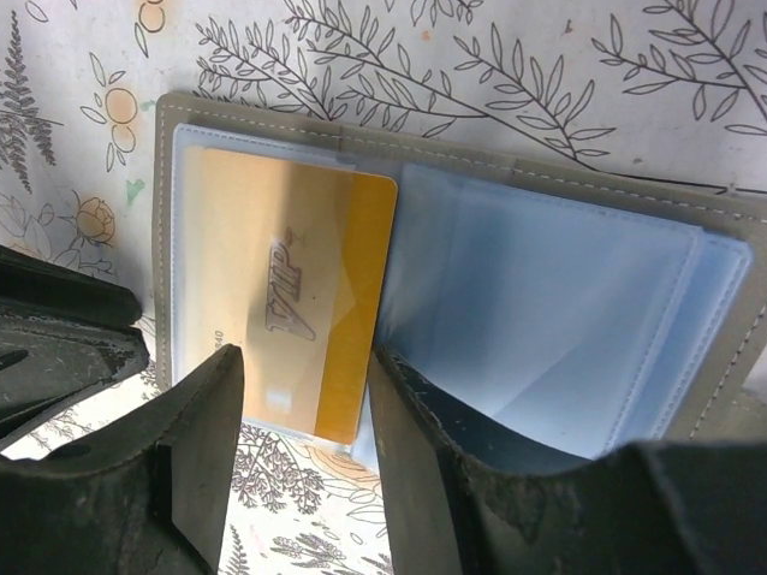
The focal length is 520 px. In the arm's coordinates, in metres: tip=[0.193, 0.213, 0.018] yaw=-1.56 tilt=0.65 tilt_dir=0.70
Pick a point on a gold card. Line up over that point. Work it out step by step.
Gold card: pixel (283, 237)
Going straight down, the gripper lands at: (311, 349)
Offset right in the image ~ -0.009 m
Offset up in the image ~ 0.033 m
Image right, in the arm's axes = (cos(yaw), sin(yaw)) = (cos(-1.56), sin(-1.56)) = (0.011, -1.000)
Image up, in the arm's axes = (-sin(yaw), cos(yaw)) = (1.000, 0.011)
Move = offset right * image right + offset up * image up = -0.009 * (0.011, -1.000) + 0.033 * (1.000, 0.011) = (0.033, 0.009) m
New position = tip + move = (0.193, 0.213) + (0.033, 0.009) = (0.226, 0.222) m
Distance to move = sqrt(0.033**2 + 0.009**2) = 0.034 m
Lined up before the move (within 0.02 m)? 0.034 >= 0.02, so no
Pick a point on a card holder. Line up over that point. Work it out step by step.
Card holder: pixel (584, 285)
Going straight down, the gripper lands at: (311, 349)
Offset right in the image ~ 0.067 m
Offset up in the image ~ 0.028 m
Image right, in the arm's axes = (cos(yaw), sin(yaw)) = (cos(-1.56), sin(-1.56)) = (0.011, -1.000)
Image up, in the arm's axes = (-sin(yaw), cos(yaw)) = (1.000, 0.011)
Move = offset right * image right + offset up * image up = 0.067 * (0.011, -1.000) + 0.028 * (1.000, 0.011) = (0.029, -0.067) m
New position = tip + move = (0.193, 0.213) + (0.029, -0.067) = (0.222, 0.146) m
Distance to move = sqrt(0.029**2 + (-0.067)**2) = 0.073 m
Lined up before the move (within 0.02 m)? 0.073 >= 0.02, so no
